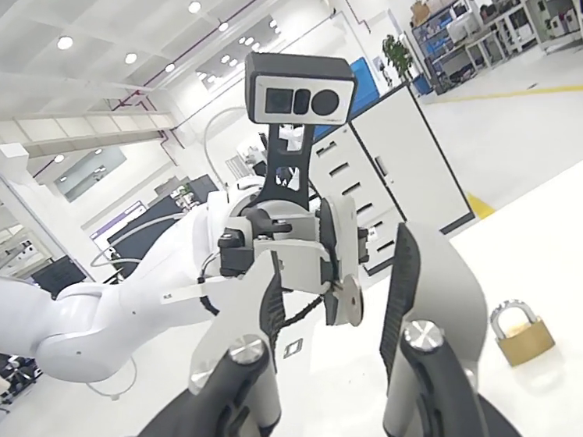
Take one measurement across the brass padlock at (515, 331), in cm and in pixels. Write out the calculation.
Physical size ~ 4.1 cm
Opposite edges: (497, 342), (539, 318)
Apparent size = sqrt((539 - 497)**2 + (342 - 318)**2) = 48 px
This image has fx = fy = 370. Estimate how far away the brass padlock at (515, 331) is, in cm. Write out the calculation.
Depth = focal length * physical size / apparent size = 370 * 4.1 / 48 = 31.6 cm
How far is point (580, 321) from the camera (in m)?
0.324
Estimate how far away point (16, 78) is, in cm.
412.6
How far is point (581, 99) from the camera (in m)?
2.622
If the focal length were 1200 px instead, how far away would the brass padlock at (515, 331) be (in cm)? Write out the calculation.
Depth = focal length * physical size / apparent size = 1200 * 4.1 / 48 = 102.5 cm
